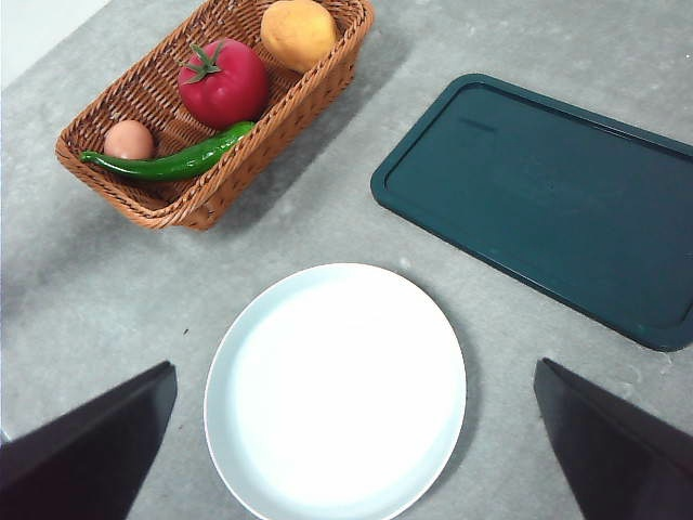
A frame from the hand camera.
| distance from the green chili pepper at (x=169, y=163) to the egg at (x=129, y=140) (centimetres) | 5 |
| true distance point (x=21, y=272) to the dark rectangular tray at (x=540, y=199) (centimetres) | 49 |
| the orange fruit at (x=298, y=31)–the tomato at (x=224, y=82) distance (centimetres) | 8 |
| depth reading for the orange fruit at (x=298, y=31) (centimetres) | 45 |
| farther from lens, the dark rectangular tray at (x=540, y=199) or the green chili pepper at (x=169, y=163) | green chili pepper |
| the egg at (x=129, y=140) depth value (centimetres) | 47 |
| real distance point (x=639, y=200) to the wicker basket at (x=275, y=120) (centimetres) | 29 |
